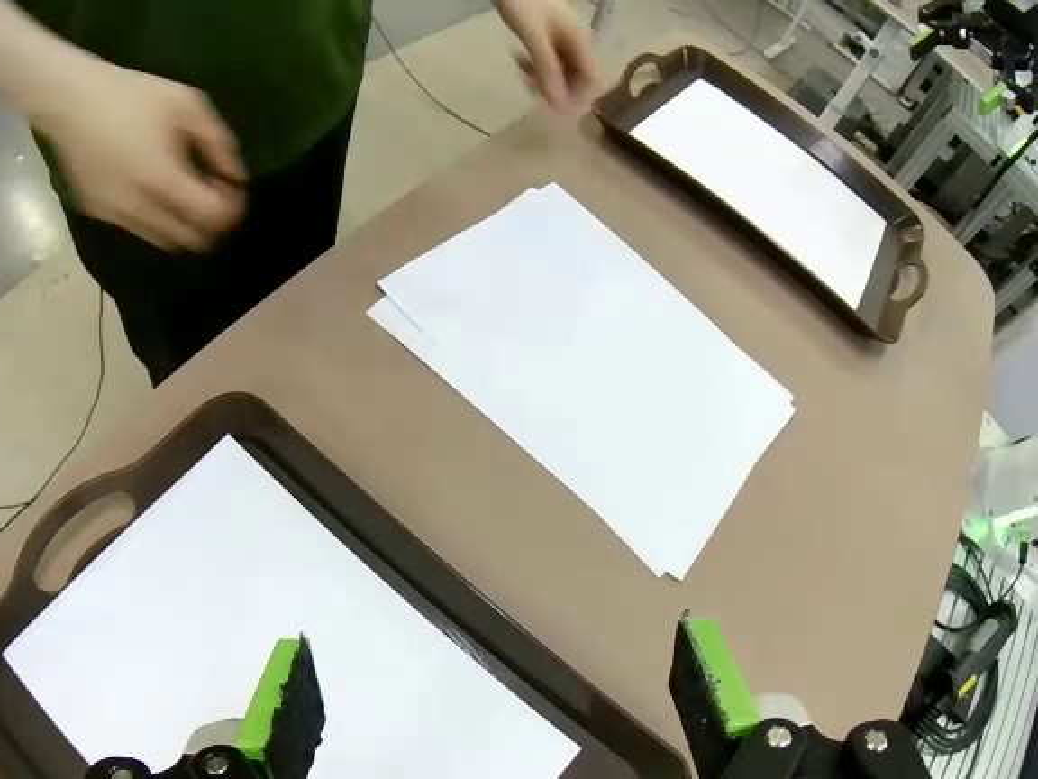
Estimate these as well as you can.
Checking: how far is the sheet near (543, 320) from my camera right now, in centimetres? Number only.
49.6

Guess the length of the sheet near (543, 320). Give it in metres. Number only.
0.304

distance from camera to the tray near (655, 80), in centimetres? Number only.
67.0

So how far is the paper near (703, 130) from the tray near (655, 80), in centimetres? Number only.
9.2

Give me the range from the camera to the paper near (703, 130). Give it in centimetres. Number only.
64.8

